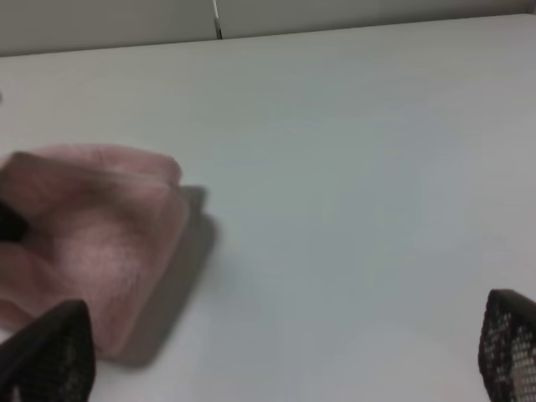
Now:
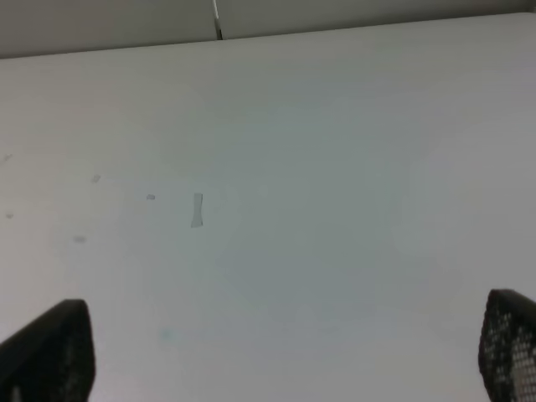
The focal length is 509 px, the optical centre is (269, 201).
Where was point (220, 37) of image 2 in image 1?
[220, 36]
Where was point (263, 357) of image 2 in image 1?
[262, 357]
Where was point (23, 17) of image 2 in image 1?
[22, 15]
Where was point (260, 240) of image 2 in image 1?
[259, 240]
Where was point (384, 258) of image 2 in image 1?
[384, 258]
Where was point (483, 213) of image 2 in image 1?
[483, 213]
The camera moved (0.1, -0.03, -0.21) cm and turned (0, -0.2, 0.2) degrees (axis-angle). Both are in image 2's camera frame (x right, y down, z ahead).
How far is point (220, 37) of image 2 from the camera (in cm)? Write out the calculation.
In image 1: (220, 36)
Lens distortion: small
Without the rotation = (220, 36) rotated by (0, 0.2, -0.2) degrees = (221, 36)
Disparity in x = 221 − 220 = 1 px, too small to triangulate
Depth ≈ 65.5 cm
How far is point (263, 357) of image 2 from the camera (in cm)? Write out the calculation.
In image 1: (262, 357)
Lens distortion: small
Without the rotation = (262, 357) rotated by (0, 0.2, -0.2) degrees = (264, 357)
Disparity in x = 264 − 263 = 1 px, too small to triangulate
Depth ≈ 37.9 cm
